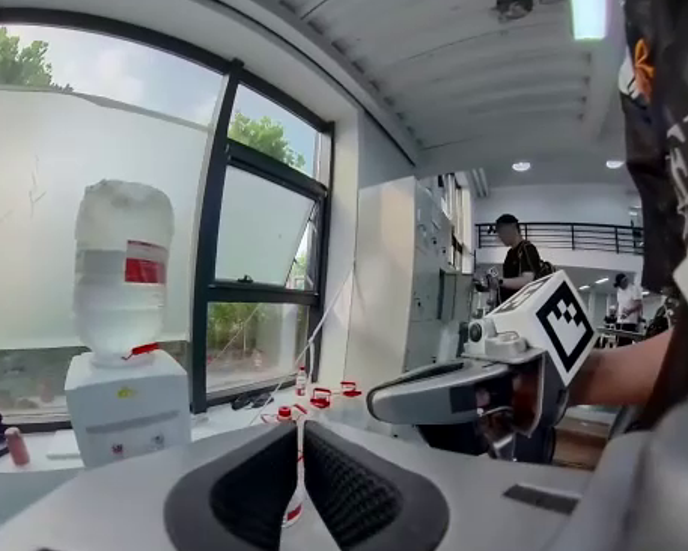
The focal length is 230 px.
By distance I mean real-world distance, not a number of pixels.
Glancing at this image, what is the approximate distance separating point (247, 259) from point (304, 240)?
529 mm

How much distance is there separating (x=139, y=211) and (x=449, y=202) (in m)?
5.863

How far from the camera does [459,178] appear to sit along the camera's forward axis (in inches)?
231.69

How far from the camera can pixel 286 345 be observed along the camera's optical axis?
163.9 cm

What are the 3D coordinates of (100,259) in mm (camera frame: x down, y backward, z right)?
(-57, -335, -532)

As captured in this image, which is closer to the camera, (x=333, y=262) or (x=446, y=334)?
(x=333, y=262)

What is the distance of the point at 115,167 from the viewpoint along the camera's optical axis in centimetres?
72.2

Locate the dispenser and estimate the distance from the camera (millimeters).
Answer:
[128,404], 323 millimeters

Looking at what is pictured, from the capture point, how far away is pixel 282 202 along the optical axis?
152.5 centimetres

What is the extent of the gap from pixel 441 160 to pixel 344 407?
2.757 m

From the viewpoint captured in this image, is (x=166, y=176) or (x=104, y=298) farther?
(x=166, y=176)

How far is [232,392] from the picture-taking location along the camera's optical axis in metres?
1.159

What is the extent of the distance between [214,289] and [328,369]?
102.6cm

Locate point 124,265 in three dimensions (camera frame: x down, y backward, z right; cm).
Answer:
(-4.0, -37.5, -49.3)

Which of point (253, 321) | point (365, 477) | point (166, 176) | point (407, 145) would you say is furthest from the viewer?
point (407, 145)

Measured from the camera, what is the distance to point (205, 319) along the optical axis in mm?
1011

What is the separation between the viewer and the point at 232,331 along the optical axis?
1.267 m

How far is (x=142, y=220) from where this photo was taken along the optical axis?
0.423 metres
